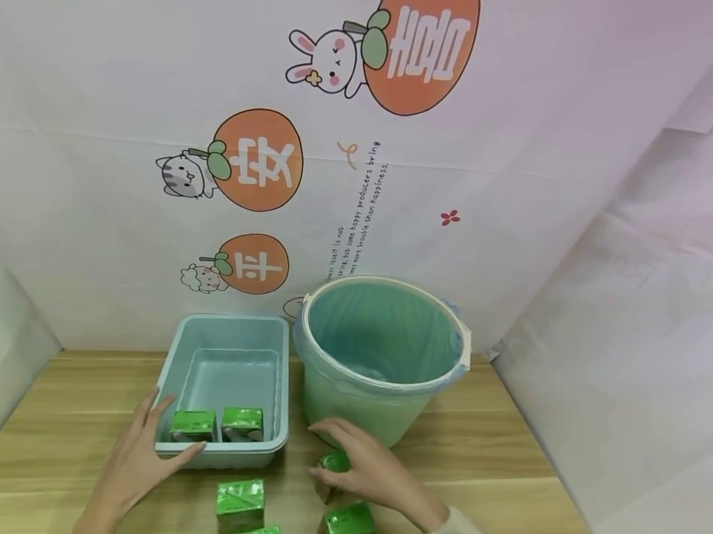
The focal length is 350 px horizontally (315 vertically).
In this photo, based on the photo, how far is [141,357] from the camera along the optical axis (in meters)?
0.727

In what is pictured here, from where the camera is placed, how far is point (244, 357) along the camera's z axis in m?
0.815

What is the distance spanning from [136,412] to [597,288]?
2.590 feet

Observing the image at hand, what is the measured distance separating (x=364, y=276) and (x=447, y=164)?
0.252 m

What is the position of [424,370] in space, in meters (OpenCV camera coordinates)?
(0.127, 0.220, 0.696)

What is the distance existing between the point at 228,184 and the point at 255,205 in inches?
2.02

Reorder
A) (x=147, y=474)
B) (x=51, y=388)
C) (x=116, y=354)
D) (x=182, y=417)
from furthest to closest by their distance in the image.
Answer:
(x=116, y=354)
(x=51, y=388)
(x=182, y=417)
(x=147, y=474)

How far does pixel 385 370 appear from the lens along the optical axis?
2.567ft

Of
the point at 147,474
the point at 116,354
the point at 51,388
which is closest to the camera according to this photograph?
the point at 147,474

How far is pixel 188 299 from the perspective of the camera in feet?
2.145

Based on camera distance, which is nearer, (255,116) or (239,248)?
(255,116)

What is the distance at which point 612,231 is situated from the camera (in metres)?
0.651

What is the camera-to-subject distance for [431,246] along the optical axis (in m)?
0.648

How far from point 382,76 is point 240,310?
1.661 ft

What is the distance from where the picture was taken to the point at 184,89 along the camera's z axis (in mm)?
399

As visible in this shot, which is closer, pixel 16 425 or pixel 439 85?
pixel 439 85

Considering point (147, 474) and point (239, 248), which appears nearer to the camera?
point (147, 474)

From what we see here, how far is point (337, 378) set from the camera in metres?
0.479

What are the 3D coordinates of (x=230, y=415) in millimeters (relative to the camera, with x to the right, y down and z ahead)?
(-207, 271, 560)

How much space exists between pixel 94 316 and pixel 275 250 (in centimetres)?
42.0

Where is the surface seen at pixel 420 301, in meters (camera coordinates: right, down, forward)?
(0.116, 0.071, 0.671)

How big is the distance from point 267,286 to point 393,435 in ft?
1.243

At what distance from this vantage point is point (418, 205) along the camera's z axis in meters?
0.579
